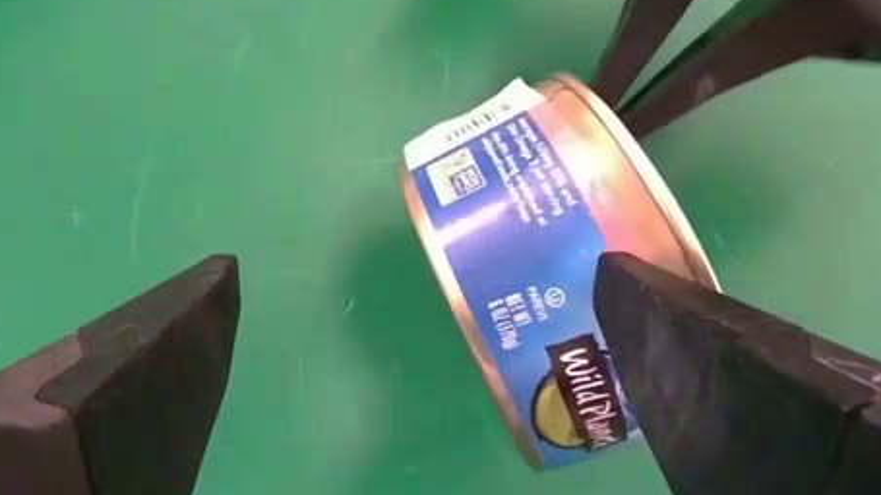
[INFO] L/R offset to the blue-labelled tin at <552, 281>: 0.9 inches right
